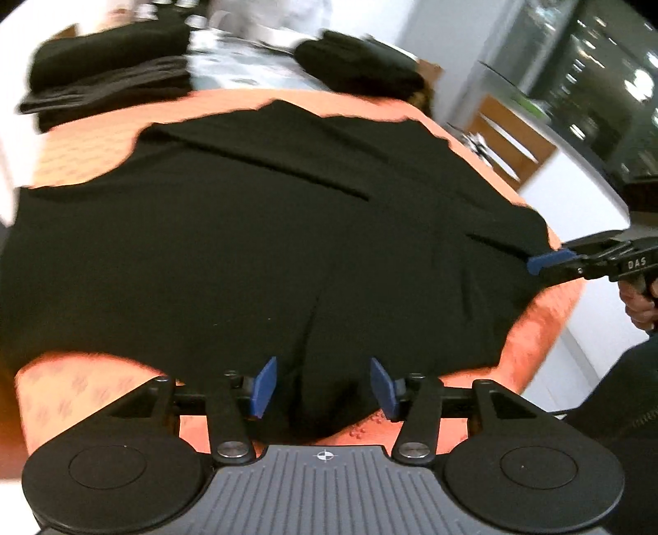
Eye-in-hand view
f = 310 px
Along the camera's optical axis, how much farther is the surface at (521, 136) than the orange patterned tablecloth near (81, 153) (centimeters)? Digits only. Answer: 71.0
How far is the black garment near (267, 226) away from the surface at (512, 223) (centimeters)? Digits only. Answer: 35.9
Camera-to-black garment near (267, 226) range (centimeters)? Digits only. Answer: 25.1
